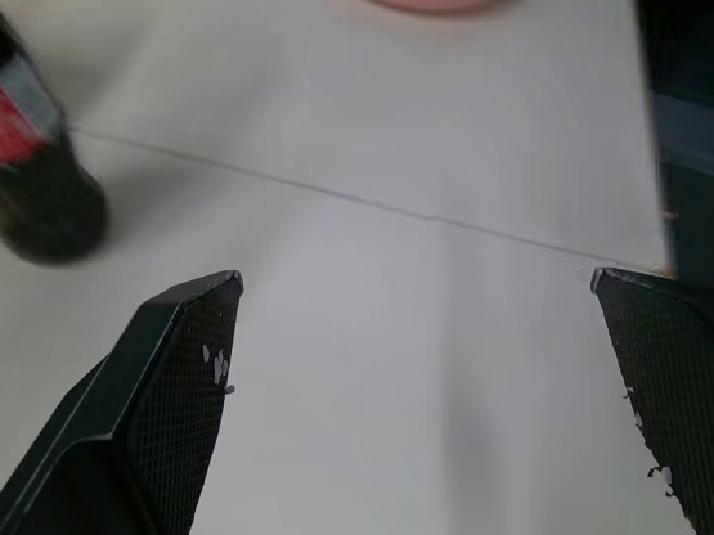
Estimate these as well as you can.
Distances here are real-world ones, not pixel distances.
Q1. How far do you reckon the spot at (57, 167) is from the spot at (273, 180)? Spell it out.
A1. Thirteen centimetres

Q2. Depth check: which is nearer the camera, the spot at (57, 167) or the spot at (211, 149)?
A2. The spot at (57, 167)

Q3. What depth does the camera see the spot at (178, 324) at? Spell it out.
A3. Seven centimetres

Q4. Any idea how far the spot at (467, 309) is from the spot at (211, 149)? Spell it out.
A4. Nineteen centimetres

